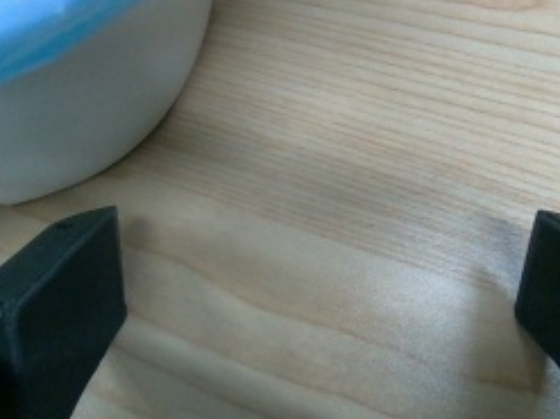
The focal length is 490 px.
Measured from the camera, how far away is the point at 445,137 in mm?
120

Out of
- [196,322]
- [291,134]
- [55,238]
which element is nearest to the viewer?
[55,238]

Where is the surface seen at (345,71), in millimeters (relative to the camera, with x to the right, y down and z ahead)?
(17, -36, 129)

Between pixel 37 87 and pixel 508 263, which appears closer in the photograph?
pixel 37 87

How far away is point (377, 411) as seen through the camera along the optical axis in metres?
0.09

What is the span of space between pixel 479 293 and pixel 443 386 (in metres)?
0.02

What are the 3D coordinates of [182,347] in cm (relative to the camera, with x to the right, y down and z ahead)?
(-1.9, 2.7, 9.6)

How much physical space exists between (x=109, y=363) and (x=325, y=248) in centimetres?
4.9

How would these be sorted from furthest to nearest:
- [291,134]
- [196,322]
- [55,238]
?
1. [291,134]
2. [196,322]
3. [55,238]

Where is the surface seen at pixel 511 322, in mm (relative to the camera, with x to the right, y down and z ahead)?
(46, 23, 98)

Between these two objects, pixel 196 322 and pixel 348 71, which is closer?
pixel 196 322

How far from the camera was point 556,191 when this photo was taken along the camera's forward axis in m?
0.11

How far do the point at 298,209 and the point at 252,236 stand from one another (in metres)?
0.01

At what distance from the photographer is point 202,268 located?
0.10 metres

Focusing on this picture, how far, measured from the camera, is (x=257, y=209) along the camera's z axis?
4.34 inches

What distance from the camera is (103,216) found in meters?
0.08

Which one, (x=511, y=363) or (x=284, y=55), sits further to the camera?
(x=284, y=55)

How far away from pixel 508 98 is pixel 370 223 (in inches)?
2.03

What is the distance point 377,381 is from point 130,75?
0.247 ft

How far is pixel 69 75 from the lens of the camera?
82 mm

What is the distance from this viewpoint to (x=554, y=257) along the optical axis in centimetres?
8.0

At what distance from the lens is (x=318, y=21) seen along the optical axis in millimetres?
138

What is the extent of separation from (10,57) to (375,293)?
7.6 centimetres
